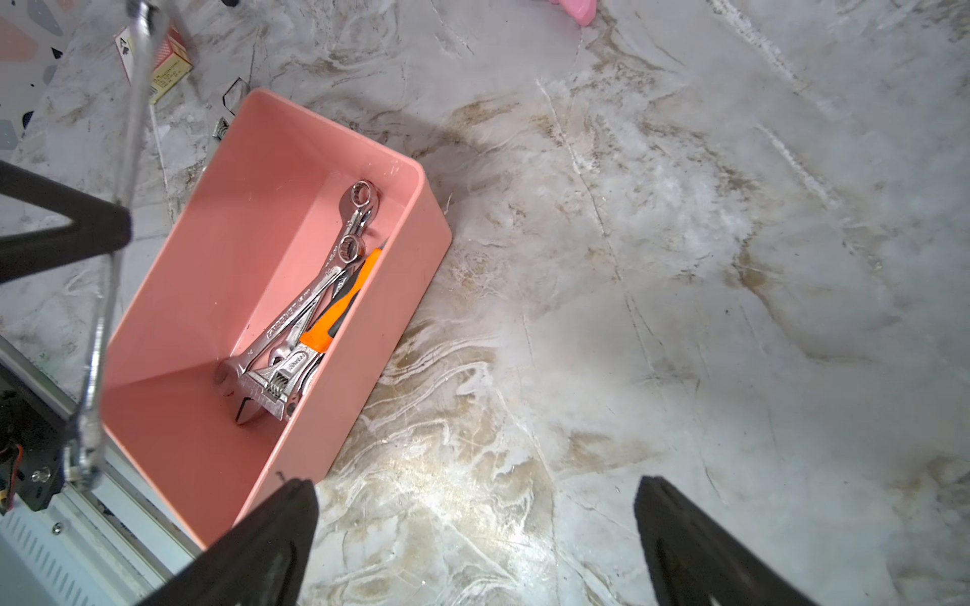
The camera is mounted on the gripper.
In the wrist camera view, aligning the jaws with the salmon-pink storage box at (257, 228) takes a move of 18.0 cm to the left and 1.4 cm up.
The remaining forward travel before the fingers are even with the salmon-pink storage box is 20.6 cm.
